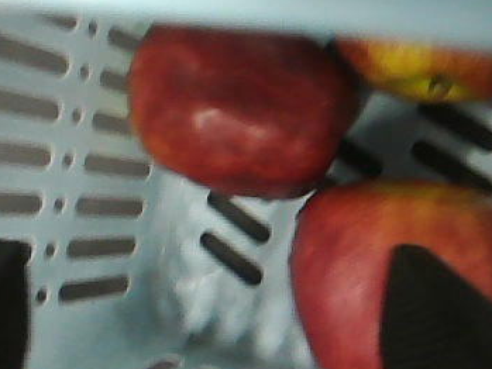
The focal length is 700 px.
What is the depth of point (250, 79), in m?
0.237
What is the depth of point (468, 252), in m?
0.206
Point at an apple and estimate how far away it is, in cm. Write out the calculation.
Pixel: (247, 113)
Edge pixels: (130, 100), (350, 124)
Size in pixels = sqrt((350 - 130)^2 + (124 - 100)^2) = 221 px
True size ≈ 7.9 cm
Depth = focal length * true size / size in pixels = 700 * 7.9 / 221 = 25.0 cm
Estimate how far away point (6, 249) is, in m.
0.109
